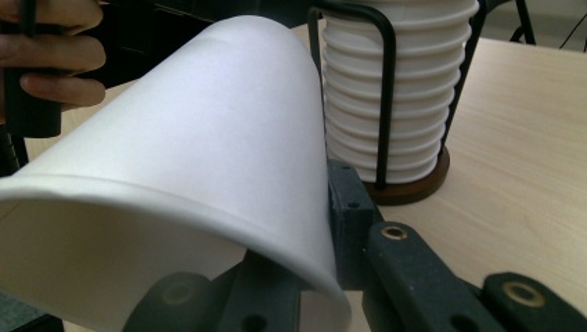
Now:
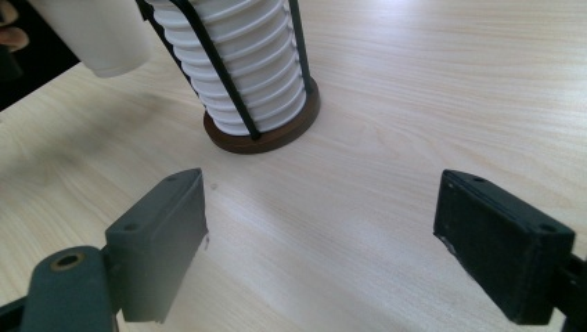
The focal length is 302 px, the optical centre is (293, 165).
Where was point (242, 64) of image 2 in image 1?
[406, 107]
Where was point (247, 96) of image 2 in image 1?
[394, 141]
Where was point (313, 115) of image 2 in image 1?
[441, 179]
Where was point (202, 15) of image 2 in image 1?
[398, 47]
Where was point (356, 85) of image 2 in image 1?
[487, 158]
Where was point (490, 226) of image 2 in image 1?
on the gripper
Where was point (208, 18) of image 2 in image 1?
[401, 52]
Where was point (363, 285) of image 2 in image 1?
out of view
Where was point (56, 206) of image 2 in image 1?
hidden
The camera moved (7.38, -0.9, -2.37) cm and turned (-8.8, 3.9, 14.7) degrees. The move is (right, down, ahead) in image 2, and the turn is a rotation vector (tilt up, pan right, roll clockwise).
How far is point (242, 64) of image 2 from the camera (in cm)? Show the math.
Same point in image 1: (406, 107)
Lens distortion: small
Corrected for the turn = (406, 107) rotated by (8.8, -3.9, -14.7) degrees = (363, 34)
Parallax in x = 363 - 242 = 121 px
Pixels from centre = 363 - 293 = 70 px
Depth = (focal length * move right - pixels from centre * move ahead) / parallax = (302 * 7.38 - 70 * (-2.37)) / 121 = (2228.76 - (-165.9)) / 121 = 2394.66 / 121 = 19.8 cm
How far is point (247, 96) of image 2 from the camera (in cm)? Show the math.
Same point in image 1: (394, 141)
Lens distortion: small
Corrected for the turn = (394, 141) rotated by (8.8, -3.9, -14.7) degrees = (359, 72)
Parallax in x = 359 - 247 = 112 px
Pixels from centre = 359 - 293 = 66 px
Depth = (focal length * move right - pixels from centre * move ahead) / parallax = (302 * 7.38 - 66 * (-2.37)) / 112 = (2228.76 - (-156.42)) / 112 = 2385.18 / 112 = 21.3 cm
